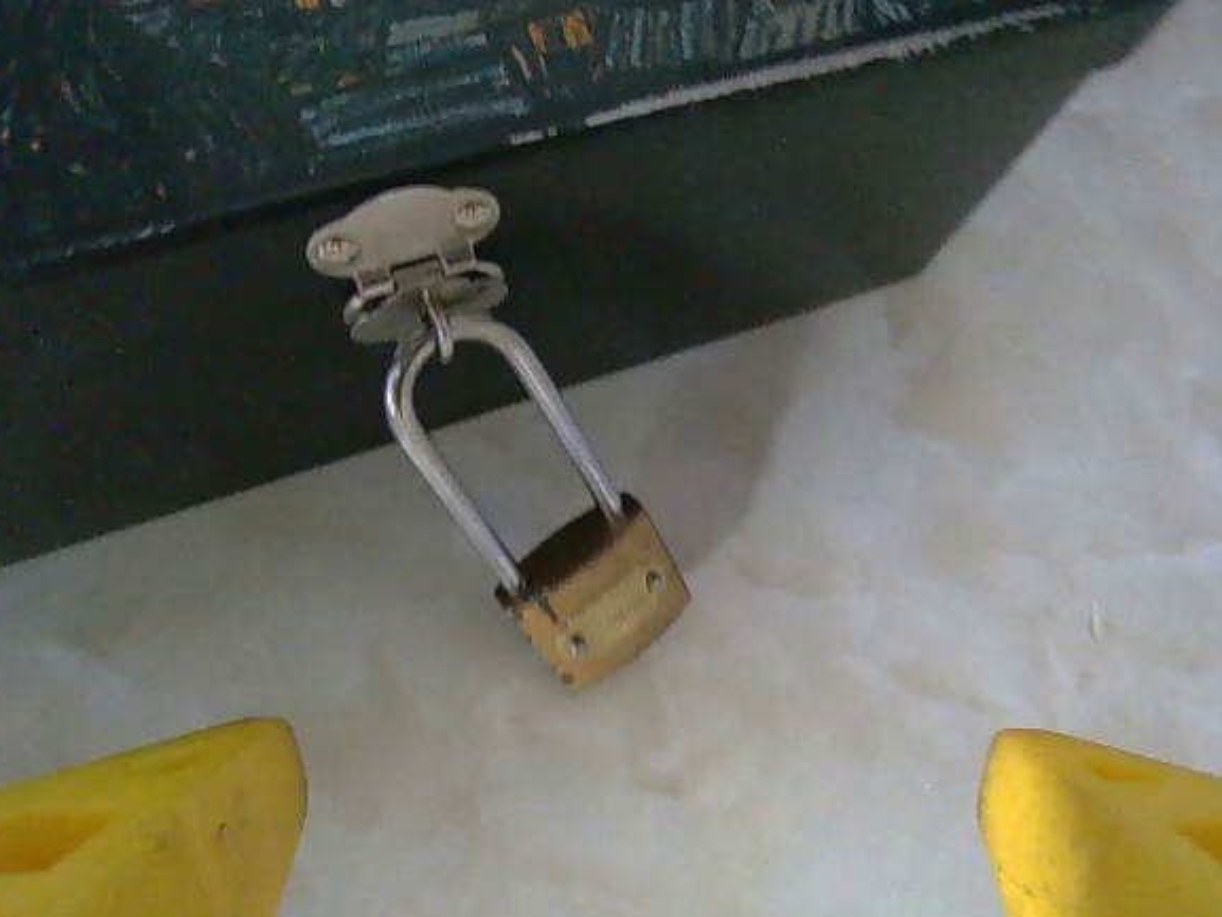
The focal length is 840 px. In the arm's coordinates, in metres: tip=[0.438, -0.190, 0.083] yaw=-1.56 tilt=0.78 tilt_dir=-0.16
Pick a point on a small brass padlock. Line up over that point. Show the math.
Small brass padlock: at (600, 589)
Spot straight below the gripper: (583, 753)
Gap right in the image ≈ 0.000 m
Gap up in the image ≈ 0.027 m
Image right, in the arm's axes = (cos(yaw), sin(yaw)) = (cos(-1.56), sin(-1.56)) = (0.011, -1.000)
Image up, in the arm's axes = (-sin(yaw), cos(yaw)) = (1.000, 0.011)
Move = gap right * image right + gap up * image up = 0.000 * (0.011, -1.000) + 0.027 * (1.000, 0.011) = (0.027, 0.000) m
New position = tip + move = (0.438, -0.190) + (0.027, 0.000) = (0.465, -0.190) m
Length of the move = sqrt(0.027^2 + 0.000^2) = 0.027 m
Lined up already (within 0.02 m)? 0.027 >= 0.02, so no
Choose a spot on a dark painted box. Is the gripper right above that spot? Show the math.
Dark painted box: at (723, 140)
Spot straight below the gripper: (583, 753)
Gap right in the image ≈ 0.009 m
Gap up in the image ≈ 0.077 m
Image right, in the arm's axes = (cos(yaw), sin(yaw)) = (cos(-1.56), sin(-1.56)) = (0.011, -1.000)
Image up, in the arm's axes = (-sin(yaw), cos(yaw)) = (1.000, 0.011)
Move = gap right * image right + gap up * image up = 0.009 * (0.011, -1.000) + 0.077 * (1.000, 0.011) = (0.077, -0.008) m
New position = tip + move = (0.438, -0.190) + (0.077, -0.008) = (0.515, -0.198) m
Length of the move = sqrt(0.077^2 + (-0.008)^2) = 0.077 m
Lined up (within 0.02 m)? 0.077 >= 0.02, so no
